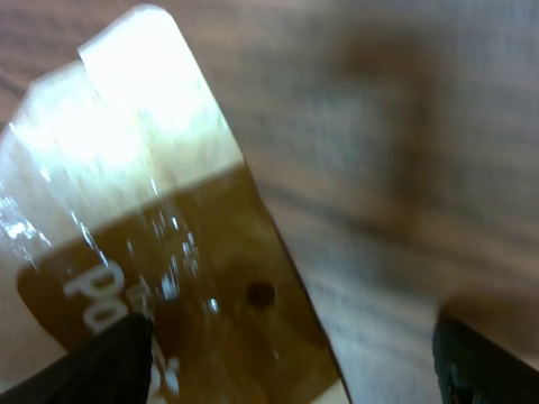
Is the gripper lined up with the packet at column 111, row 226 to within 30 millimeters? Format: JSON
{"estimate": false}
